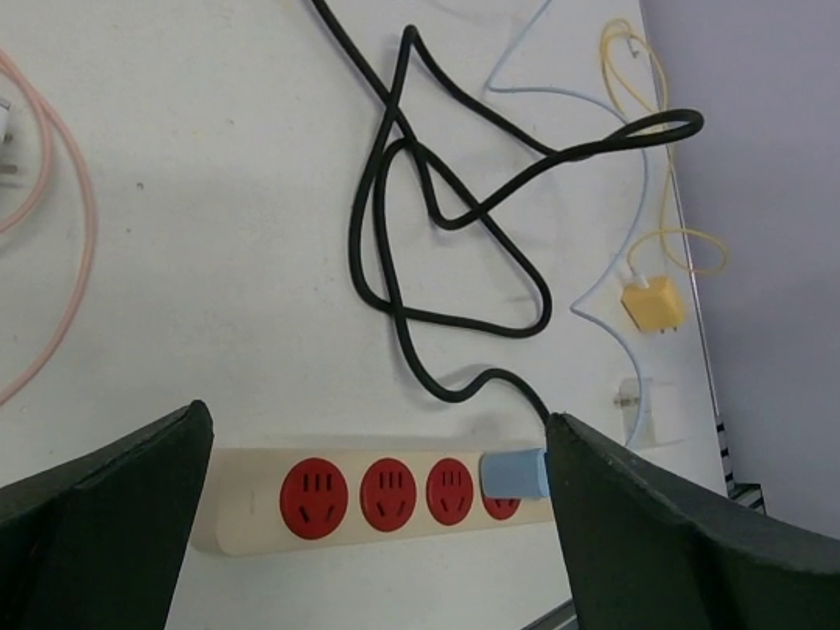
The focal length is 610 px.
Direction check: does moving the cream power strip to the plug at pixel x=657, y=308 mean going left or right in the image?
right
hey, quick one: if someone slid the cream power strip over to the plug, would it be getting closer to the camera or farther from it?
farther
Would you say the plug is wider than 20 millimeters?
yes
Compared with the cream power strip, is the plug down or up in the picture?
up
